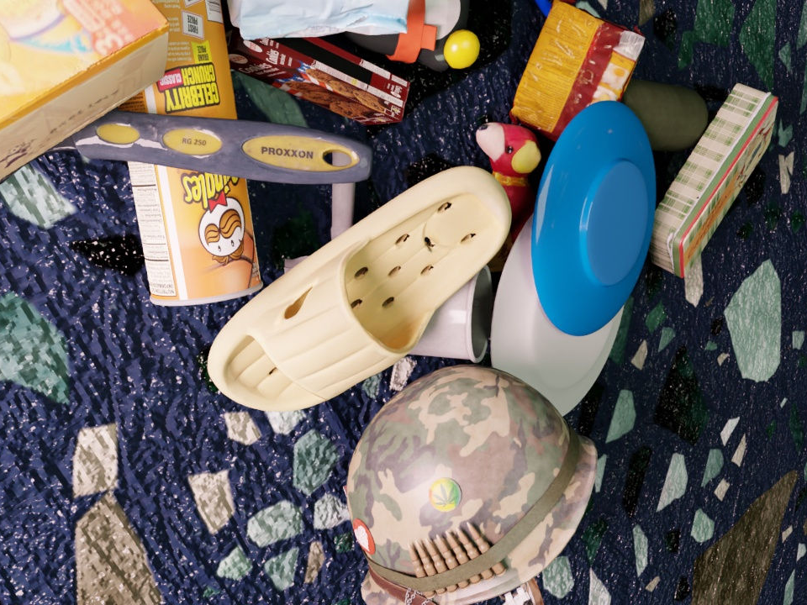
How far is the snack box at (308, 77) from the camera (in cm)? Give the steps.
Edges: (228, 34), (404, 107)
Real size ≈ 14.2 cm
Size in the image = √((404 - 228)² + (107 - 34)²) = 191 px
Focal length ≈ 770 px
Distance from the camera = focal length × real size / size in the image = 770 × 14.2 / 191 = 57.2 cm
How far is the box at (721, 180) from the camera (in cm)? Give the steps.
Edges: (765, 92), (656, 266)
Real size ≈ 23.2 cm
Size in the image = √((765 - 656)² + (266 - 92)²) = 205 px
Distance from the camera = focal length × real size / size in the image = 770 × 23.2 / 205 = 87.1 cm
